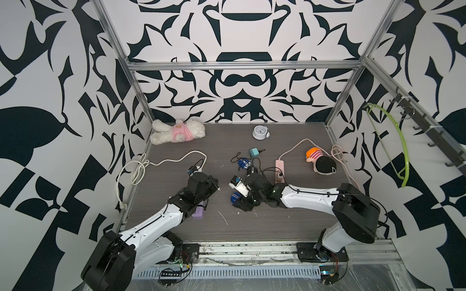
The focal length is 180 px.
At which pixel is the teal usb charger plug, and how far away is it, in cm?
(254, 151), 104.3 cm
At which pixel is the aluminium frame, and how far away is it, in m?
(374, 257), 0.744 m
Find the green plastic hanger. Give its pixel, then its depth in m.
(368, 111), 0.887 m
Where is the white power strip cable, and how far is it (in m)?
(122, 205), 0.889 m
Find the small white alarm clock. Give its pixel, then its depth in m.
(259, 132), 1.126 m
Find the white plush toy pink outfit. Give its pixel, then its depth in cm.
(162, 133), 103.3 cm
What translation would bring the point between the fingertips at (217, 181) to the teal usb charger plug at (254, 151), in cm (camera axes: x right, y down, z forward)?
19.3, -12.6, 18.5
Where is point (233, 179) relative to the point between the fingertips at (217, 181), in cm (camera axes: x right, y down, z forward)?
7.3, -2.9, -9.9
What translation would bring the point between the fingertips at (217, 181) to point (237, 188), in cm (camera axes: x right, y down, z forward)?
9.1, 1.1, -9.2
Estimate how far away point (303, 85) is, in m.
1.050
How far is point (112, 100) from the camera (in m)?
0.840
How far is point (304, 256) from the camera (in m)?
0.745
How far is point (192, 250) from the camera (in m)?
0.755
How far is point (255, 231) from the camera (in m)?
0.813
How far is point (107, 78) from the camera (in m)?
0.812
